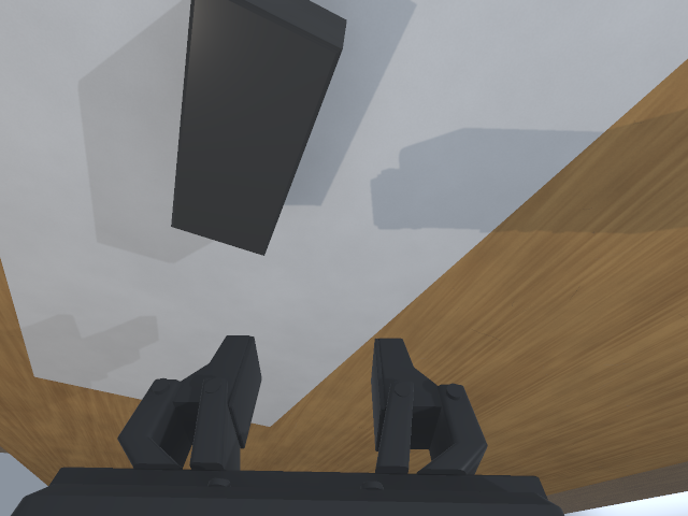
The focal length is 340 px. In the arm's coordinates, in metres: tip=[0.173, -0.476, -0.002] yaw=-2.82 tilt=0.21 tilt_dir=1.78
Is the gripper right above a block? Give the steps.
Block: pixel (248, 112)
Where the gripper would land: (331, 211)
Error right in the image ≈ -0.023 m
Error up in the image ≈ 0.070 m
Image right, in the arm's axes = (cos(yaw), sin(yaw)) = (cos(-2.82), sin(-2.82)) = (-0.949, -0.316)
Image up, in the arm's axes = (-sin(yaw), cos(yaw)) = (0.316, -0.949)
Move = error right · image right + error up · image up = -0.023 · (-0.949, -0.316) + 0.070 · (0.316, -0.949) = (0.044, -0.059) m
Target = tip + move = (0.173, -0.476) + (0.044, -0.059) = (0.217, -0.535) m
Length of the move = √(0.044² + (-0.059)²) = 0.074 m
Lined up (within 0.02 m)? 0.074 ≥ 0.02, so no
